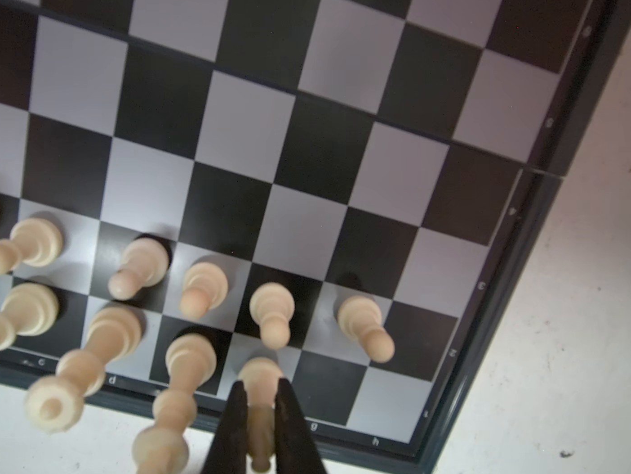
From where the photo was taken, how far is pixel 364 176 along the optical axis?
4.28 inches

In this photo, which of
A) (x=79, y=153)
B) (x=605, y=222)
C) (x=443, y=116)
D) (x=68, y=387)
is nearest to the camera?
(x=68, y=387)

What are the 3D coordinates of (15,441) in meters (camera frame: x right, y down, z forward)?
(-0.145, 0.093, 0.125)

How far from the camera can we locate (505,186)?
0.120 m

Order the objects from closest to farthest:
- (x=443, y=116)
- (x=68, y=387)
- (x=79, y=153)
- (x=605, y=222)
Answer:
(x=68, y=387) < (x=79, y=153) < (x=443, y=116) < (x=605, y=222)

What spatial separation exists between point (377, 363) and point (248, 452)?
6.4 centimetres

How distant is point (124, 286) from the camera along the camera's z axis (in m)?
0.078

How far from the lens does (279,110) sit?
0.097 meters

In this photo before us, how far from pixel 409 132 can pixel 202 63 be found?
2.82 inches

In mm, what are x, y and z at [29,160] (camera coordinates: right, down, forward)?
(-95, -24, 84)

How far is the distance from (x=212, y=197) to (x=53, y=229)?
2.16 inches

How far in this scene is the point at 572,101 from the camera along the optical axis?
0.383 feet

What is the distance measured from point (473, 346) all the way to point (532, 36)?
0.336 ft

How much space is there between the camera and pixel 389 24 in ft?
0.325

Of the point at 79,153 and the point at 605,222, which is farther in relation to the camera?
the point at 605,222

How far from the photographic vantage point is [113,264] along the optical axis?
0.318 ft

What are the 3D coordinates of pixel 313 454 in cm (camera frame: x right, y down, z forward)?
(-0.1, 4.3, 6.7)

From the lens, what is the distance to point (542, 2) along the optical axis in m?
0.108

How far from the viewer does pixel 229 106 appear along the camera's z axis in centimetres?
9.4

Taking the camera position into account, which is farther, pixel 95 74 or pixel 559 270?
pixel 559 270

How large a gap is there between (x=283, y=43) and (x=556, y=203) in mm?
133

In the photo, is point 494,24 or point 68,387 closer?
point 68,387

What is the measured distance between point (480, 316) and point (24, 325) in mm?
163
